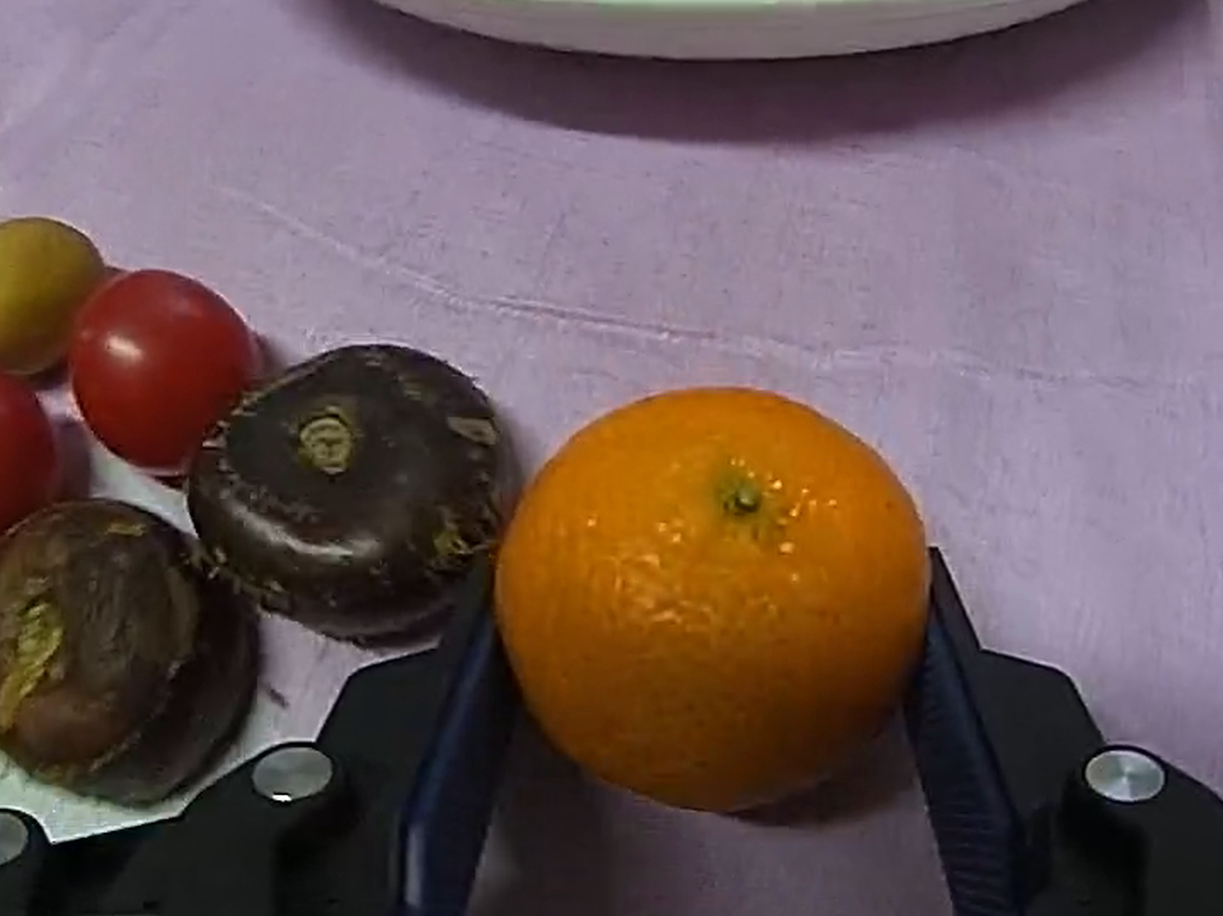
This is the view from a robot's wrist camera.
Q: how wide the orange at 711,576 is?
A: ~43 mm
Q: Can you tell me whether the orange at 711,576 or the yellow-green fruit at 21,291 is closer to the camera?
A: The orange
